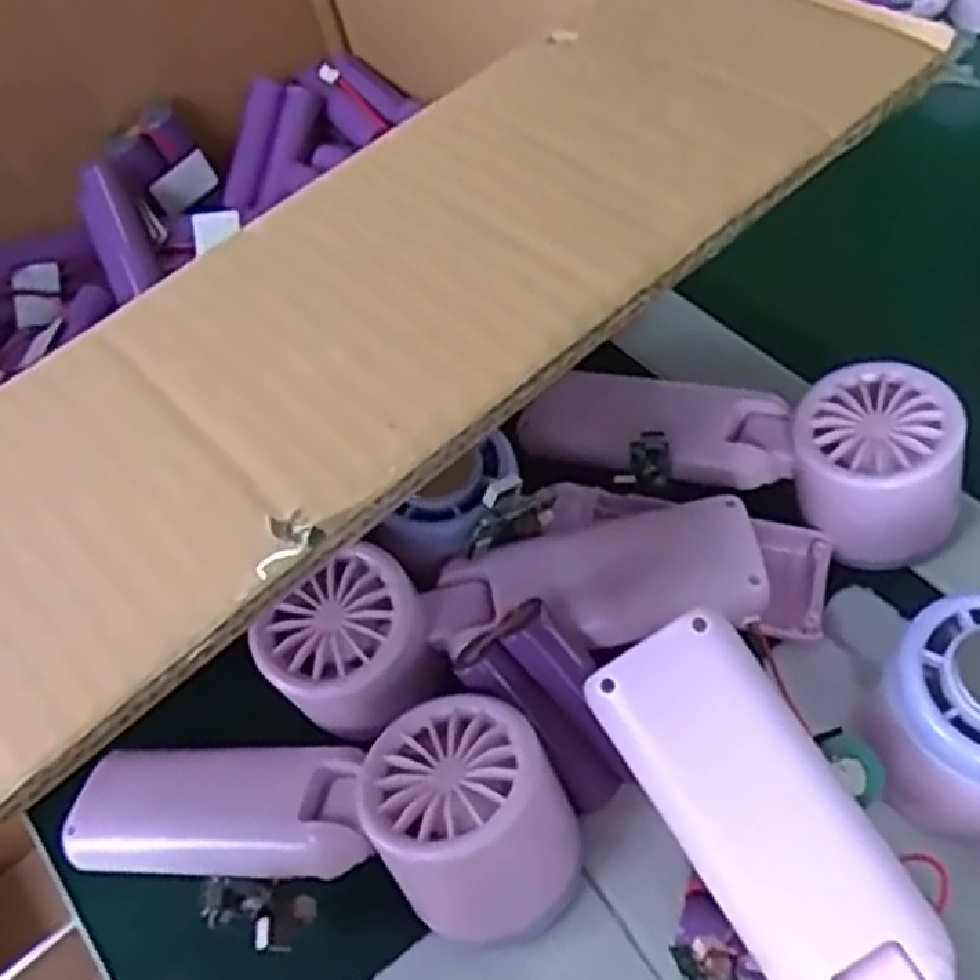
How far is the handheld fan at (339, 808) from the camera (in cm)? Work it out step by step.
Opposite edges: (88, 774), (580, 864)
Physical size ≈ 15.9 cm
Size in the image = sqrt((580 - 88)^2 + (864 - 774)^2) = 500 px
Focal length ≈ 1020 px
Distance from the camera = focal length * physical size / size in the image = 1020 * 15.9 / 500 = 32.4 cm
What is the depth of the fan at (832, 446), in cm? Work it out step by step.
Opposite edges: (521, 446), (966, 446)
Physical size ≈ 16.3 cm
Size in the image = 966 - 521 = 445 px
Distance from the camera = focal length * physical size / size in the image = 1020 * 16.3 / 445 = 37.4 cm
